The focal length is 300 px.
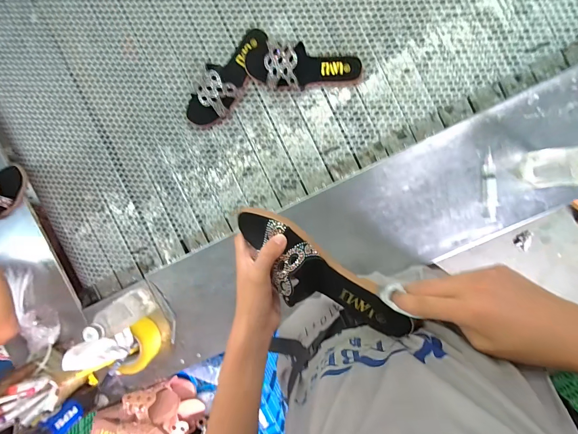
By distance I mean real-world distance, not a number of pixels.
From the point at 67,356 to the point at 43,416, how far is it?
130 millimetres

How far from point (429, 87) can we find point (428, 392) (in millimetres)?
618

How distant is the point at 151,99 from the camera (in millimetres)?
708

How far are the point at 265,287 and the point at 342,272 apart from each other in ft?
0.307

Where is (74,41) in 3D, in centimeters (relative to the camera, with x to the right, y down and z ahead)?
(-51.5, -42.2, 72.1)

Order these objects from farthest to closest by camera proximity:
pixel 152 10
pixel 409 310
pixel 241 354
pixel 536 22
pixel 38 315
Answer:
1. pixel 38 315
2. pixel 152 10
3. pixel 536 22
4. pixel 241 354
5. pixel 409 310

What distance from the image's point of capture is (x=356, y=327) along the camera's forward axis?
37.4 centimetres

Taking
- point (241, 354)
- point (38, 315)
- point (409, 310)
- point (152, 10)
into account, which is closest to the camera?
point (409, 310)

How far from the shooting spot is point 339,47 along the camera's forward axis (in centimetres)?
65.5

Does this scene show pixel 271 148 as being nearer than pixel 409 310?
No

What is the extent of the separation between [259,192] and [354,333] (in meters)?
0.414

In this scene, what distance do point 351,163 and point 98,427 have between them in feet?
2.865

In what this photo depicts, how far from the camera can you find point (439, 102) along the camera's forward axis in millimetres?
642

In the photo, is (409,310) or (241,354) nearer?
(409,310)

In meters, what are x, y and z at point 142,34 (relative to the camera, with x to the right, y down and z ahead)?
(-0.337, -0.420, 0.693)

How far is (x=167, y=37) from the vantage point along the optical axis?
2.252 feet

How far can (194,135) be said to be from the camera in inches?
27.68

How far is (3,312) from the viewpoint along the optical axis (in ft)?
2.092

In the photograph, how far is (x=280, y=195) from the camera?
692 millimetres

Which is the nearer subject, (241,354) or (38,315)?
(241,354)

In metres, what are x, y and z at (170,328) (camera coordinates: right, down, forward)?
(-0.287, 0.270, 0.727)

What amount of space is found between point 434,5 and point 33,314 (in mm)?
1170

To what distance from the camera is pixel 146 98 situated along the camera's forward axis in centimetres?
70.9
